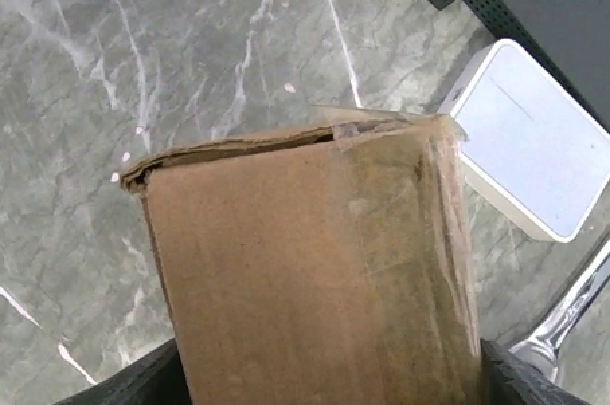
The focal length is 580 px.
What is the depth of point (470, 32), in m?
0.318
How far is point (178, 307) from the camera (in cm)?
10.7
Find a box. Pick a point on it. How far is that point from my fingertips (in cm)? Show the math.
Where the fingertips would meet: pixel (338, 349), depth ≈ 14.9 cm
Box: pixel (307, 220), depth ≈ 10.9 cm
Ahead = object depth - fingertip depth = 10.9 - 14.9 = -4.0 cm
Right of the fingertips ≈ -0.4 cm
Down from the fingertips ≈ -2.9 cm
Straight-line distance = √(ahead² + right² + down²) = √((-4.0)² + (-0.4)² + (-2.9)²) = 5.0 cm
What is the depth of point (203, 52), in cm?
27.1
